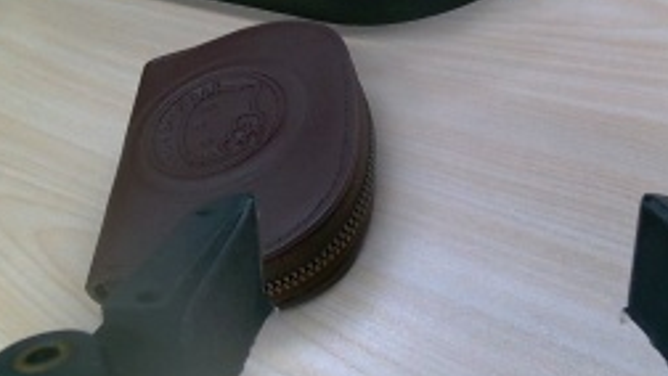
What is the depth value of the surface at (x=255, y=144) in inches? 7.2 inches.
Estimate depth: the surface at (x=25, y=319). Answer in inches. 8.1 inches.
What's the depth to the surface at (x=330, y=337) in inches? 6.6 inches.
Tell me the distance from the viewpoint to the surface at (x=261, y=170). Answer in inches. 6.9 inches.
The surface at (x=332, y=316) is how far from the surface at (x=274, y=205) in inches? 1.5 inches.
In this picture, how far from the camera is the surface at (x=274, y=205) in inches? 6.5 inches.
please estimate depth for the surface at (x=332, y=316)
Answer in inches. 6.7 inches.
